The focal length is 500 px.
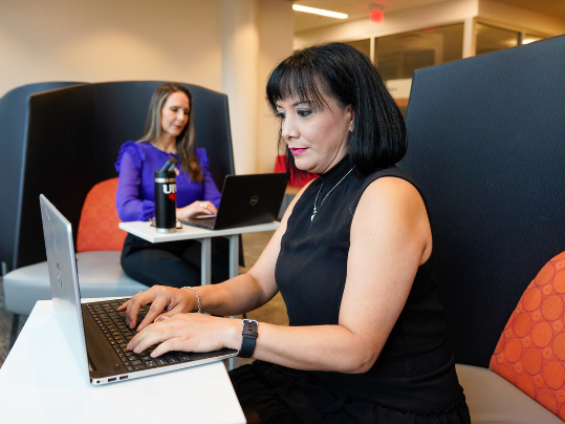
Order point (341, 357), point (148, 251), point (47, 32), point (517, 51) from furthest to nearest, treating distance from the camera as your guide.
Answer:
point (47, 32), point (148, 251), point (517, 51), point (341, 357)

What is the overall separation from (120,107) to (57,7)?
11.9 ft

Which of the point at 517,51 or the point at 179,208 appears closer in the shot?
the point at 517,51

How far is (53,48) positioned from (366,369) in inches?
237

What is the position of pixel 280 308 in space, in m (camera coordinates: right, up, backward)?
(-0.01, -0.61, -3.17)

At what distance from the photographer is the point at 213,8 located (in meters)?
6.88

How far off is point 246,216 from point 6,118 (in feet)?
5.24

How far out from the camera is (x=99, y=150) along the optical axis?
2.94 metres

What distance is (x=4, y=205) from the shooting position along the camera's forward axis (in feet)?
9.12

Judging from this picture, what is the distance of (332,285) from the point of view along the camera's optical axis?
3.28 feet

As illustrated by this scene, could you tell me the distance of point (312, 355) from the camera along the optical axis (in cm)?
87

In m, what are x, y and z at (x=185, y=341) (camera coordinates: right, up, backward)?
(-0.16, -0.22, -0.83)

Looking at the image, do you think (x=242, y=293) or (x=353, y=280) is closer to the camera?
(x=353, y=280)

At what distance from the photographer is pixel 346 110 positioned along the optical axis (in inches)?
41.7

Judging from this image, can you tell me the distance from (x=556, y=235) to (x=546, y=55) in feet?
1.55

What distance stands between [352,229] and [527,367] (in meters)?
0.62

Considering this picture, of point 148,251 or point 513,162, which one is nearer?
point 513,162

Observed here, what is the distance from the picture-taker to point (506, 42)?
8180 mm

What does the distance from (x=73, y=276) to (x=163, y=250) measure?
5.45ft

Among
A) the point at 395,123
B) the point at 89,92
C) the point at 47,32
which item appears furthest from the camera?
the point at 47,32

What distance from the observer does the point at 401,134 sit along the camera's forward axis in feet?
3.46

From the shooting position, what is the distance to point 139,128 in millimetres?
3064

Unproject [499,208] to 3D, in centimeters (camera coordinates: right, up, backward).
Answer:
(62, 1, -145)
